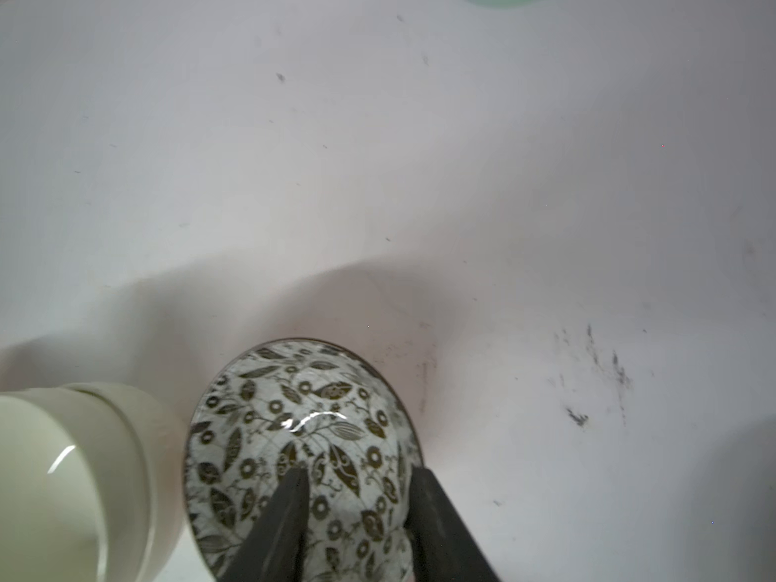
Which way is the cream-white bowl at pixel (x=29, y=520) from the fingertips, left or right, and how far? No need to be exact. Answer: Best guess: 7 inches left.
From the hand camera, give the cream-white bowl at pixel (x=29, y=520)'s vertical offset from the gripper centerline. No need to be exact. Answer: It's 4 inches down.
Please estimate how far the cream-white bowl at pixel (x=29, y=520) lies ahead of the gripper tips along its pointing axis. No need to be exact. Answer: I'd say 2 inches.
